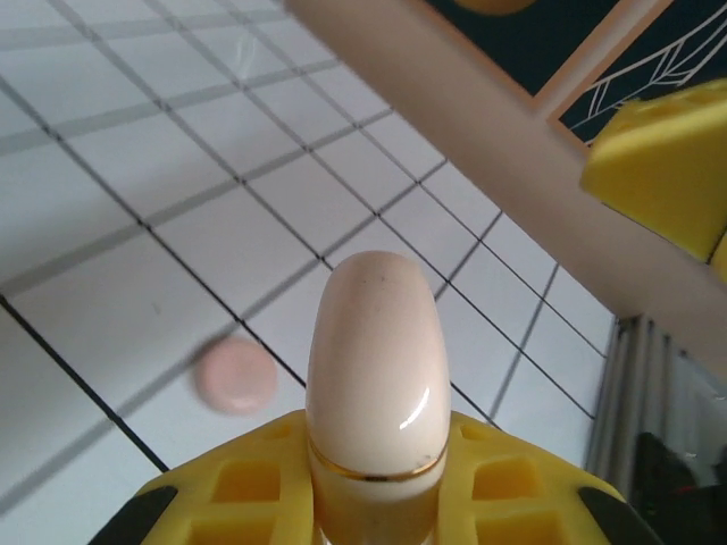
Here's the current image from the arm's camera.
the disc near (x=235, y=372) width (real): 51 mm
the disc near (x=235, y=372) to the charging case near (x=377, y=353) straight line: 235 mm
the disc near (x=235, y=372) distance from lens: 278 mm
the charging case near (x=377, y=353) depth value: 64 mm
